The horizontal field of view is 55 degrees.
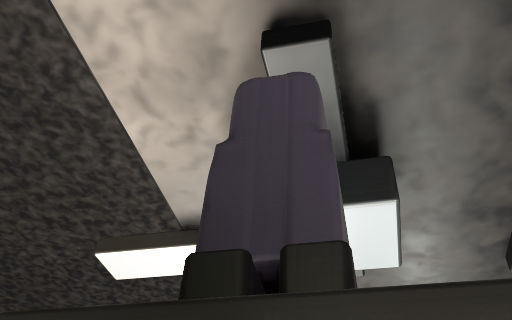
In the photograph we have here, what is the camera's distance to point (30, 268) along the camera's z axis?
2557mm

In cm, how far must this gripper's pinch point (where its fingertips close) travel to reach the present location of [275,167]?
3.7

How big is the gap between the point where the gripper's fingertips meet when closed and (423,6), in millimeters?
250

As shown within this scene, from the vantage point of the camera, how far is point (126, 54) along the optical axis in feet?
1.237

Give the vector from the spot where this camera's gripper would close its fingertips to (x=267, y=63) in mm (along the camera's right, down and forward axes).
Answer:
(-1, -60, 215)

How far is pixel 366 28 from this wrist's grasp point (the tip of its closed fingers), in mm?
246

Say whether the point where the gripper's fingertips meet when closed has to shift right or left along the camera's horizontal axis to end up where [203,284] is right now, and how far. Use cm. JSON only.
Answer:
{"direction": "left", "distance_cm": 1.7}

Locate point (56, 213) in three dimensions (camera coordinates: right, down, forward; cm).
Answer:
(-88.6, 23.8, 218.2)

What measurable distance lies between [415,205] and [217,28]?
273 mm

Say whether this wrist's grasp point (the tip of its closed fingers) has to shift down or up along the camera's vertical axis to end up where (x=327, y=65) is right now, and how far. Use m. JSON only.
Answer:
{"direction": "up", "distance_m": 0.059}

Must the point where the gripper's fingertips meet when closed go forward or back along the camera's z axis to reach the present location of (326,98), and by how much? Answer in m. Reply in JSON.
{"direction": "forward", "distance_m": 0.236}

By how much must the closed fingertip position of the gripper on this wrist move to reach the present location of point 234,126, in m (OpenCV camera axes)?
(-0.013, 0.000, -0.024)

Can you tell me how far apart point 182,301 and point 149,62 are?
33.3 centimetres

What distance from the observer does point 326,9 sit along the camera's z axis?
13.41 inches

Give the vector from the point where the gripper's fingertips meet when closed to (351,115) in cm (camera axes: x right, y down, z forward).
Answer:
(7.1, -3.0, 28.0)

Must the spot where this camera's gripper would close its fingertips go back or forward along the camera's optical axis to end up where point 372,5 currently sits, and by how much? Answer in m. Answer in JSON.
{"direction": "forward", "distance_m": 0.206}

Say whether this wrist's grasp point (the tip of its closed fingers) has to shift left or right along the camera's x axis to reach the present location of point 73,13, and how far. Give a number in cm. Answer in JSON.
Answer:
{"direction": "left", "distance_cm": 14.0}

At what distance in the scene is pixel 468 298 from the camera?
6.2 centimetres

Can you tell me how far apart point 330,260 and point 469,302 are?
21mm

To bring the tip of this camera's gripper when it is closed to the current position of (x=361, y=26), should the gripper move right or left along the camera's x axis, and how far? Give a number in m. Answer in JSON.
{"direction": "right", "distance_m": 0.066}
